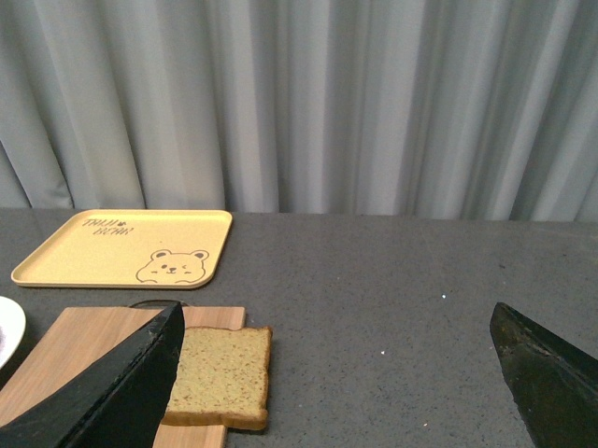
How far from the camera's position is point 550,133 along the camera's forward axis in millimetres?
665

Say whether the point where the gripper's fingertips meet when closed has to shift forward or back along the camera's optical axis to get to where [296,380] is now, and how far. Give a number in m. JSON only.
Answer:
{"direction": "forward", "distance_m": 0.312}

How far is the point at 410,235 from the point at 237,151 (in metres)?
0.360

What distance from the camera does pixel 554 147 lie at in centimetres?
67.3

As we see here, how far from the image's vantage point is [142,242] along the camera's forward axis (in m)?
0.658

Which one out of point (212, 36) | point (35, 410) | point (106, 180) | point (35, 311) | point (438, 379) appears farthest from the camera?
point (106, 180)

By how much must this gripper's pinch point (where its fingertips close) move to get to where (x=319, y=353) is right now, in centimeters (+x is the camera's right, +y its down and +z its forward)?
(1.6, 12.7, 34.4)

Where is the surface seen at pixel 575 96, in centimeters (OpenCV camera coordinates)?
(46.5, -22.3, 62.2)

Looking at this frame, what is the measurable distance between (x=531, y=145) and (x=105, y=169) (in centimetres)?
78.7

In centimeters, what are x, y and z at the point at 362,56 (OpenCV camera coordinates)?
(10.8, -29.7, 63.7)

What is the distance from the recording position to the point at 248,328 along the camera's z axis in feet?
1.444

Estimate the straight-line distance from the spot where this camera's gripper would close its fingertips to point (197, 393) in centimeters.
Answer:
32.3

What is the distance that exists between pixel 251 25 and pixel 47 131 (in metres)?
0.440

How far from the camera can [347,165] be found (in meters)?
0.740

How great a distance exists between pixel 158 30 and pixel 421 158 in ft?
1.679

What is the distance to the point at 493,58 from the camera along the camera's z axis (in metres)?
0.595

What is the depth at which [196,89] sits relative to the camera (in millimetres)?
636

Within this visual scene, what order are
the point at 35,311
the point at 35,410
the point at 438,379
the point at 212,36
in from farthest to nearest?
the point at 212,36 > the point at 35,311 > the point at 438,379 > the point at 35,410

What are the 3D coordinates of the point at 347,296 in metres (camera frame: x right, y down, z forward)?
(0.068, 0.097, 0.531)

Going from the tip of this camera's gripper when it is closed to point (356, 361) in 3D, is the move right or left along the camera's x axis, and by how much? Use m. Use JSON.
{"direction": "right", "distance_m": 0.058}

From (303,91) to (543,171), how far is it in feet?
1.563

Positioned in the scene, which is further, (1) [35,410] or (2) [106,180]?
(2) [106,180]

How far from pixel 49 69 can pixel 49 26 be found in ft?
0.244

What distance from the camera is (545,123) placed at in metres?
0.659

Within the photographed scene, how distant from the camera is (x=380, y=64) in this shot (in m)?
0.627

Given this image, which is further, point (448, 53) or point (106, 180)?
point (106, 180)

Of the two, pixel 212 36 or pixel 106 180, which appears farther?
pixel 106 180
